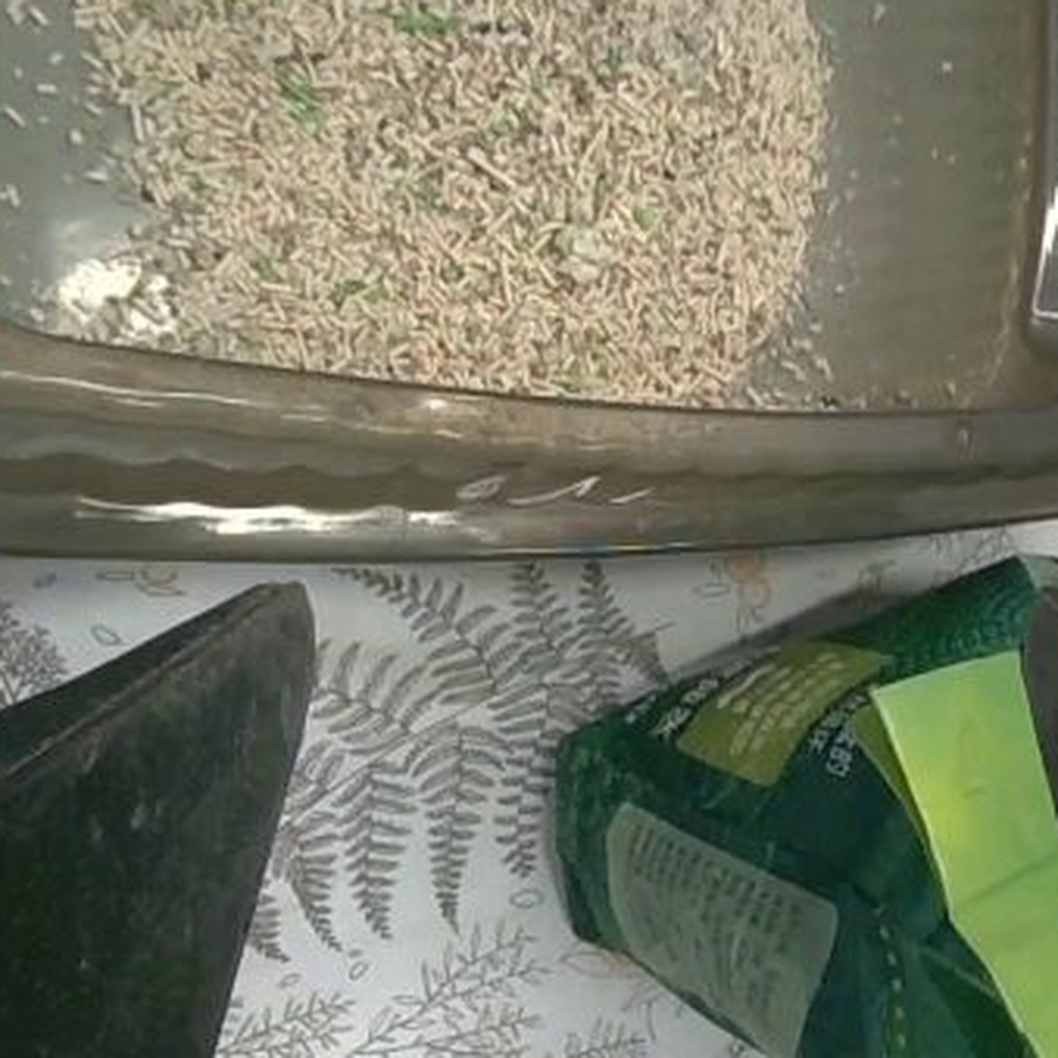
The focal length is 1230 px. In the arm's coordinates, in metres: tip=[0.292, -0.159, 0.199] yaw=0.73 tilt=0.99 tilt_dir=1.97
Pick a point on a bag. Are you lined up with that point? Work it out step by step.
Bag: at (862, 869)
Spot straight below the gripper: (361, 562)
Gap right in the image ≈ 0.074 m
Gap up in the image ≈ -0.057 m
Image right, in the arm's axes = (cos(yaw), sin(yaw)) = (cos(0.73), sin(0.73)) = (0.745, 0.667)
Image up, in the arm's axes = (-sin(yaw), cos(yaw)) = (-0.667, 0.745)
Move = gap right · image right + gap up · image up = 0.074 · (0.745, 0.667) + (-0.057) · (-0.667, 0.745) = (0.093, 0.007) m
Target = tip + move = (0.292, -0.159) + (0.093, 0.007) = (0.385, -0.152) m
Distance to move = √(0.093² + 0.007²) = 0.093 m
Lined up (within 0.02 m)? 0.093 ≥ 0.02, so no
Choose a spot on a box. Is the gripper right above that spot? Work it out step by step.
Box: at (491, 475)
Spot straight below the gripper: (361, 562)
Gap right in the image ≈ 0.003 m
Gap up in the image ≈ 0.020 m
Image right, in the arm's axes = (cos(yaw), sin(yaw)) = (cos(0.73), sin(0.73)) = (0.745, 0.667)
Image up, in the arm's axes = (-sin(yaw), cos(yaw)) = (-0.667, 0.745)
Move = gap right · image right + gap up · image up = 0.003 · (0.745, 0.667) + 0.020 · (-0.667, 0.745) = (-0.011, 0.017) m
Target = tip + move = (0.292, -0.159) + (-0.011, 0.017) = (0.281, -0.142) m
Distance to move = √((-0.011)² + 0.017²) = 0.02025 m
Lined up (within 0.02 m)? 0.02025 ≥ 0.02, so no
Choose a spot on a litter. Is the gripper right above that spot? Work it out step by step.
Litter: at (397, 57)
Spot straight below the gripper: (361, 562)
Gap right in the image ≈ 0.002 m
Gap up in the image ≈ 0.123 m
Image right, in the arm's axes = (cos(yaw), sin(yaw)) = (cos(0.73), sin(0.73)) = (0.745, 0.667)
Image up, in the arm's axes = (-sin(yaw), cos(yaw)) = (-0.667, 0.745)
Move = gap right · image right + gap up · image up = 0.002 · (0.745, 0.667) + 0.123 · (-0.667, 0.745) = (-0.081, 0.093) m
Target = tip + move = (0.292, -0.159) + (-0.081, 0.093) = (0.211, -0.066) m
Distance to move = √((-0.081)² + 0.093²) = 0.123 m
Lined up (within 0.02 m)? 0.123 ≥ 0.02, so no
